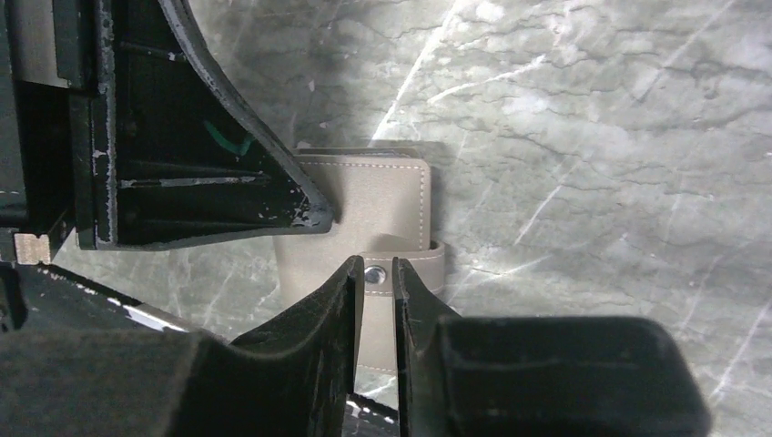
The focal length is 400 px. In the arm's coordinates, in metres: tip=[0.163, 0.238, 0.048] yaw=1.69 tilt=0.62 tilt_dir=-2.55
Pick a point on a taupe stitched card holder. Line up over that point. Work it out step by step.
Taupe stitched card holder: pixel (373, 181)
Where the gripper would land: (398, 241)
Gap right in the picture ≈ -0.011 m
Gap up in the picture ≈ 0.026 m
Picture right, in the arm's axes = (cos(yaw), sin(yaw)) = (cos(1.69), sin(1.69)) = (-0.119, 0.993)
Picture up, in the arm's axes = (-sin(yaw), cos(yaw)) = (-0.993, -0.119)
Move = gap right × picture right + gap up × picture up = -0.011 × (-0.119, 0.993) + 0.026 × (-0.993, -0.119) = (-0.025, -0.014) m
New position = tip + move = (0.163, 0.238) + (-0.025, -0.014) = (0.138, 0.224) m
Length of the move = √((-0.025)² + (-0.014)²) = 0.029 m
Lined up to begin with (within 0.02 m)? 0.029 ≥ 0.02, so no
